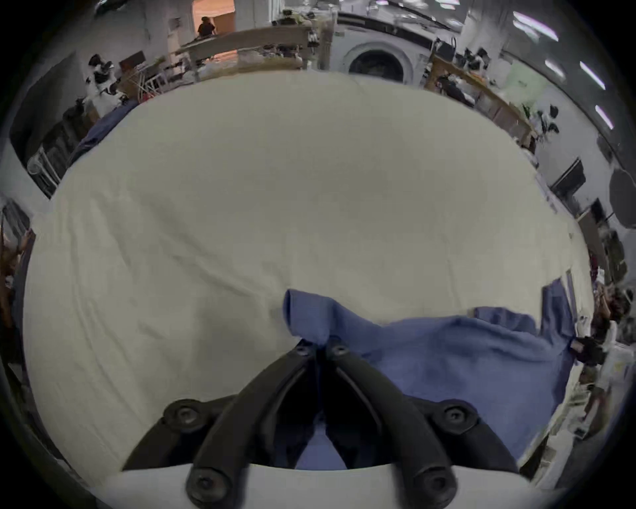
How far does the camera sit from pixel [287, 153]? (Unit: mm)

227

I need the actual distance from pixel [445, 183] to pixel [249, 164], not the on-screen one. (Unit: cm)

29.7

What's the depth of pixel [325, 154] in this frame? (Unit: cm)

23.3

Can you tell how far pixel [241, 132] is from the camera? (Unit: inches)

9.3

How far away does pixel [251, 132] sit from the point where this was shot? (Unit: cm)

23.7

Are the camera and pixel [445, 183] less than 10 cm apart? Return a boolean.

False

